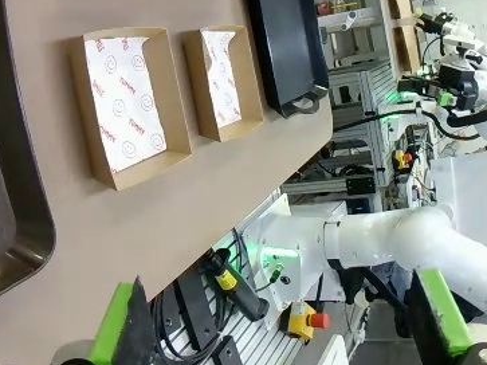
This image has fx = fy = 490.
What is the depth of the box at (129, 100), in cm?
50.0
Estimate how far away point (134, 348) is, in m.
0.11
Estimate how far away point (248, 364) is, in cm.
89.7
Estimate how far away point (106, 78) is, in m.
0.45
